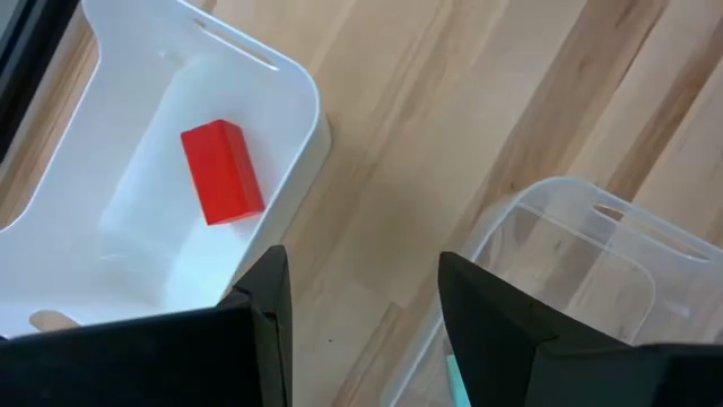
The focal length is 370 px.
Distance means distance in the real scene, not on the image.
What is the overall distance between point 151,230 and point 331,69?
0.558 ft

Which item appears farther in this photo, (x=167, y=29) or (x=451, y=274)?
(x=167, y=29)

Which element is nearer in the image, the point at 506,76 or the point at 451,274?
the point at 451,274

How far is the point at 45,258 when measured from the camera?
0.781 ft

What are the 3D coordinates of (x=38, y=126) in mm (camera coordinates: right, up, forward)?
(-240, 60, 267)

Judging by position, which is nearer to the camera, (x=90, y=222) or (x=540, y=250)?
(x=540, y=250)

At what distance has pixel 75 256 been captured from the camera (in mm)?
257

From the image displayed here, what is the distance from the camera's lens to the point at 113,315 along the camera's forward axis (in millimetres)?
249

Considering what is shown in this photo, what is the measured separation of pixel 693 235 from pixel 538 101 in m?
0.128

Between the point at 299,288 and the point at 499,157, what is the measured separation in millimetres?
160

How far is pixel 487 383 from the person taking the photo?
7.7 cm

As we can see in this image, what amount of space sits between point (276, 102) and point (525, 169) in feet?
0.562

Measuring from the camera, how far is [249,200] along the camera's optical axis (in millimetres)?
229

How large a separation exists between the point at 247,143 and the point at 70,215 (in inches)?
4.93

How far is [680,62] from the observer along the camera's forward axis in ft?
0.739

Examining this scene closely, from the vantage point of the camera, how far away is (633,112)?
228 mm

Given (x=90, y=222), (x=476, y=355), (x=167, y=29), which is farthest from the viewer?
(x=90, y=222)

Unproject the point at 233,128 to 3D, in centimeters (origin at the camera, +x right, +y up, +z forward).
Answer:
(-8.5, 5.1, 23.9)

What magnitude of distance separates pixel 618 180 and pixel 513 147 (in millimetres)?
69

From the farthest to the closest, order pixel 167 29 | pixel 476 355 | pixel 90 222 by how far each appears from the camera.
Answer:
pixel 90 222 → pixel 167 29 → pixel 476 355

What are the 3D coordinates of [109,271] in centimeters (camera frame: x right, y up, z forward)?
(-18.5, -4.7, 26.4)

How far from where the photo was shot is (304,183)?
232 millimetres

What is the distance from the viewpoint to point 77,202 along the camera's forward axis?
0.780ft
